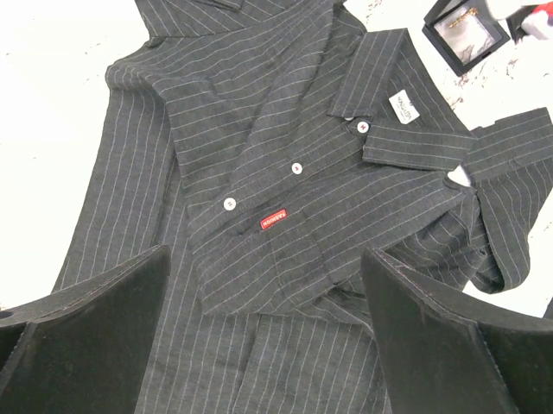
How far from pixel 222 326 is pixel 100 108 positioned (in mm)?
260

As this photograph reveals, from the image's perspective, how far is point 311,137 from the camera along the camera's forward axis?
0.355m

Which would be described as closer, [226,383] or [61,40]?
[226,383]

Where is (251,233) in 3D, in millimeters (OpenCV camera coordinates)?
(-24, 19, 297)

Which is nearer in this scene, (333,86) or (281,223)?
(281,223)

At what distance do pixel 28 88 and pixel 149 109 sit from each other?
13.4 cm

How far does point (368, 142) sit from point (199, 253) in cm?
20.0

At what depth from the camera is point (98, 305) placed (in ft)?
0.299

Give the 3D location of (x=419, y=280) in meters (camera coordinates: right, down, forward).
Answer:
(0.042, 0.021, 0.101)

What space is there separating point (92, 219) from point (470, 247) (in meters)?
0.347

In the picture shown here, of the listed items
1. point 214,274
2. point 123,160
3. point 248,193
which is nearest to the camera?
point 214,274

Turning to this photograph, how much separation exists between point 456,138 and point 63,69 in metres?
0.415

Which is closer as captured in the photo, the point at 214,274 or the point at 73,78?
the point at 214,274

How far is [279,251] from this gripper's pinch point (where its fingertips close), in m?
0.148

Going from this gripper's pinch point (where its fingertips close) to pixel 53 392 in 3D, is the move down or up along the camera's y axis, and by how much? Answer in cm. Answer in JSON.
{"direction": "down", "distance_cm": 2.1}

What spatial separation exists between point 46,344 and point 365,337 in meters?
0.320

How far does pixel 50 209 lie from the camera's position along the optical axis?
0.344m

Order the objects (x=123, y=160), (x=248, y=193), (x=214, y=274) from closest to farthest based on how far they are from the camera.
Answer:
(x=214, y=274), (x=248, y=193), (x=123, y=160)

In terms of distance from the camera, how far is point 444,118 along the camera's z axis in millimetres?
357

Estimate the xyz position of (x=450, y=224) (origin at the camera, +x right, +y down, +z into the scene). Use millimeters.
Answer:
(141, 11, 276)

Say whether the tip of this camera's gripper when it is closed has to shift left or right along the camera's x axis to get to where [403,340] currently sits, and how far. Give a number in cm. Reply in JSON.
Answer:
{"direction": "right", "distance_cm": 4.4}

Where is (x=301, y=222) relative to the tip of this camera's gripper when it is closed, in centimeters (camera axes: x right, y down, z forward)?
(2.7, -0.9, 15.3)

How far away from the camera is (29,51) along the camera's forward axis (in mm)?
356

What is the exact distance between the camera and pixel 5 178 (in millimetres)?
344

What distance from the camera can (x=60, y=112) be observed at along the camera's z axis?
352 millimetres

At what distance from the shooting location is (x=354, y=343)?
34.2 centimetres

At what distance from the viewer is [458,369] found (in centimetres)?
7.0
